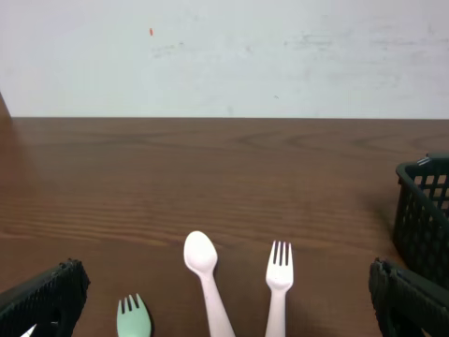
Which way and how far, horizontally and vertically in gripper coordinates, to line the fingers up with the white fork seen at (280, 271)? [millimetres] right: 54 millimetres / down: 145 millimetres
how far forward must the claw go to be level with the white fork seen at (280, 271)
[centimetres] 14.9 centimetres
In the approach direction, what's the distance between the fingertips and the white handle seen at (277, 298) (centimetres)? 11.9 centimetres
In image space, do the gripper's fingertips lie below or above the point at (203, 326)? above
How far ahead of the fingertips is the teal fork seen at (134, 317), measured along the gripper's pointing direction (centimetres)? 10.0 centimetres
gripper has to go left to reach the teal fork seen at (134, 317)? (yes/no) yes
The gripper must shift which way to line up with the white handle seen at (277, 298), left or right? right
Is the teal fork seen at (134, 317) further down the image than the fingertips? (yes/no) yes
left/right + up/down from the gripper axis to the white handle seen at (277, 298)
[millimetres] right: 47 millimetres / down: 147 millimetres
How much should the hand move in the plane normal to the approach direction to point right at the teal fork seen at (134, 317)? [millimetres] left: 75 millimetres / down: 149 millimetres
